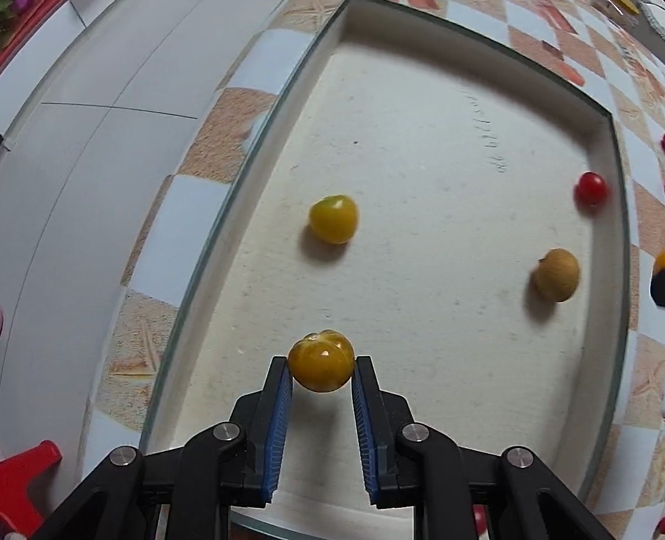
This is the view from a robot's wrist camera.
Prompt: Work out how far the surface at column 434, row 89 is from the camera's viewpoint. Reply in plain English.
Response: Depth: 0.194m.

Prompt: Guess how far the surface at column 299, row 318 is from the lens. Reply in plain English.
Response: The camera is 0.154m from the surface at column 299, row 318.

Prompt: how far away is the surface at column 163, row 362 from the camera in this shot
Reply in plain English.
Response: Approximately 0.114m.

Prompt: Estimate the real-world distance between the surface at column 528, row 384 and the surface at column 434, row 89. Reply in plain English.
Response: roughly 0.186m

